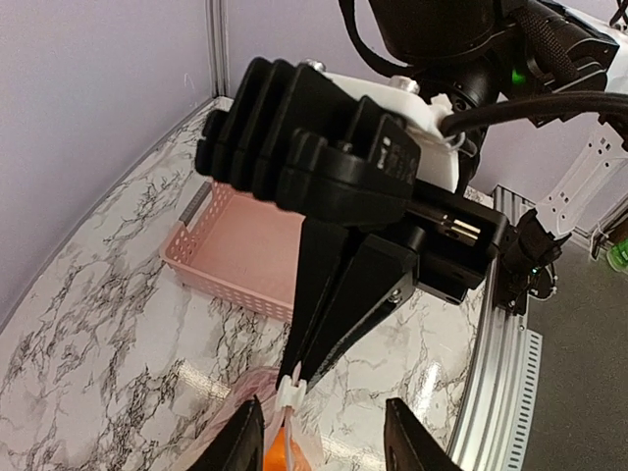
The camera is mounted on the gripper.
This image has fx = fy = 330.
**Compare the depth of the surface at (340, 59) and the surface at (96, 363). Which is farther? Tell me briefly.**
The surface at (340, 59), it's more distant.

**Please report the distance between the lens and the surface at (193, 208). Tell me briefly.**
Somewhere near 17.8 in.

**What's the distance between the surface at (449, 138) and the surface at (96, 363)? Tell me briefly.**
Just about 20.1 in.

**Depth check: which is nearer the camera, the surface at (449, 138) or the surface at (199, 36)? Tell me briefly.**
The surface at (449, 138).

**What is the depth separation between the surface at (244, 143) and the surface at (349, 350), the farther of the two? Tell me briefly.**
I'd say 15.4 in.

